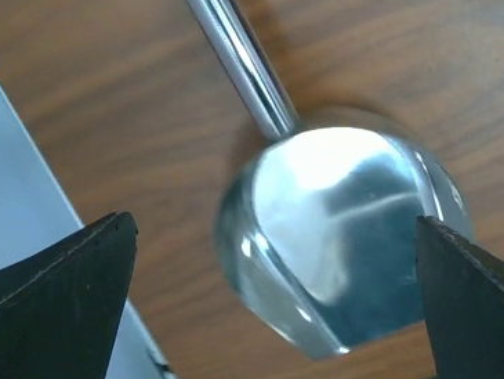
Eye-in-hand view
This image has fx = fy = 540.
(1) What is the distance that the fingertips are from the metal scoop? A rough figure will do.
Solution: roughly 4 inches
